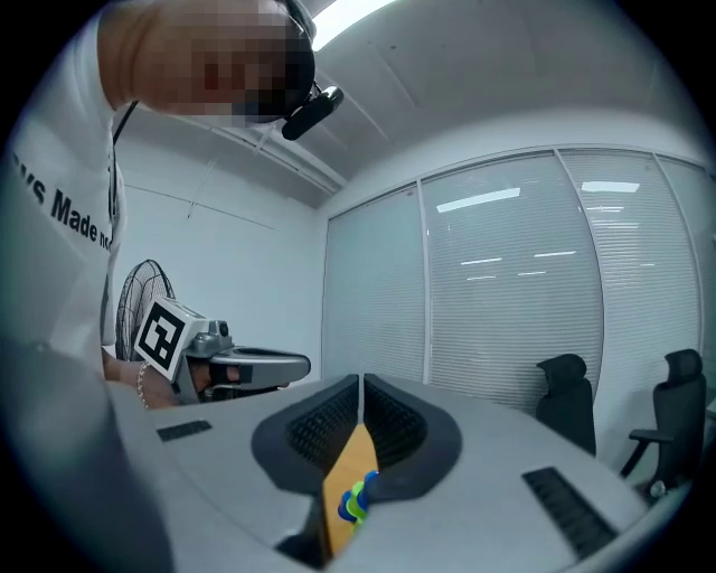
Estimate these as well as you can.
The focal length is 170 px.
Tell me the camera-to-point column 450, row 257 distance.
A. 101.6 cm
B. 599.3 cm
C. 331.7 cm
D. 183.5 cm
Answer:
A. 101.6 cm
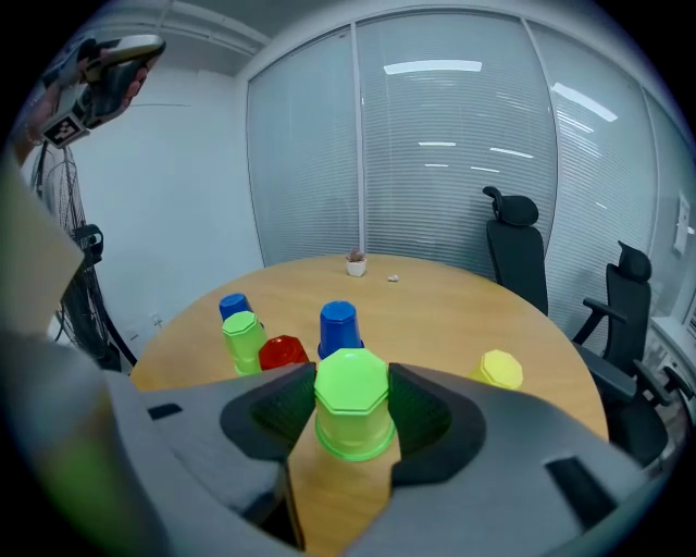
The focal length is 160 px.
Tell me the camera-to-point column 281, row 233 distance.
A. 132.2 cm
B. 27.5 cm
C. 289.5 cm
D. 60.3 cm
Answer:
A. 132.2 cm
